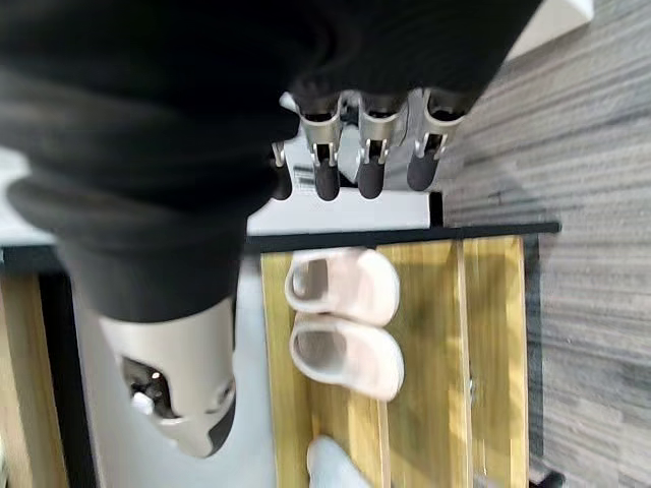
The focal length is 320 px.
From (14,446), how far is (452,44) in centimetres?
35.7

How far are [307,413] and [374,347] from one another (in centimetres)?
31.7

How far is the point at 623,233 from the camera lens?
0.530 metres

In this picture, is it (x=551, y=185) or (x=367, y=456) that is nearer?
(x=367, y=456)

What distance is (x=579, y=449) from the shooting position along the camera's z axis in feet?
1.979

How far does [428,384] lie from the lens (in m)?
0.557

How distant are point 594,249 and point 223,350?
72.3 cm

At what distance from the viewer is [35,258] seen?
23.6 centimetres

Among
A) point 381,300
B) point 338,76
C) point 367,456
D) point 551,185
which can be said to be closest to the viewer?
point 338,76

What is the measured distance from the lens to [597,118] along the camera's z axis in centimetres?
54.5

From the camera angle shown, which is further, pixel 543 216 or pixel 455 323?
pixel 543 216

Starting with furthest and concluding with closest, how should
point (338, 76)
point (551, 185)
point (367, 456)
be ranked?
1. point (551, 185)
2. point (367, 456)
3. point (338, 76)

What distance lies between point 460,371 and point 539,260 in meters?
0.313

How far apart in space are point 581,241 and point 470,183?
25.7 centimetres

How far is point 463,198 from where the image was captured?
2.551ft

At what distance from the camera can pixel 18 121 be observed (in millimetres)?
40

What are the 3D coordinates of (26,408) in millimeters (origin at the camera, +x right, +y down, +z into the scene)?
(-223, 116, 243)

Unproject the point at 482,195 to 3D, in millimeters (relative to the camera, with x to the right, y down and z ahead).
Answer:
(391, -147, 734)

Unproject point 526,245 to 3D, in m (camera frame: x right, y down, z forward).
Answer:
(0.445, -0.029, 0.664)

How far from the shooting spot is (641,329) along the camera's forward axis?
0.518m

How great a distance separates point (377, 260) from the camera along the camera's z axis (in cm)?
37.4

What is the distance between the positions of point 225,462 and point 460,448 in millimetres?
400

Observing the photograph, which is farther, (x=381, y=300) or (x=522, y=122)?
(x=522, y=122)
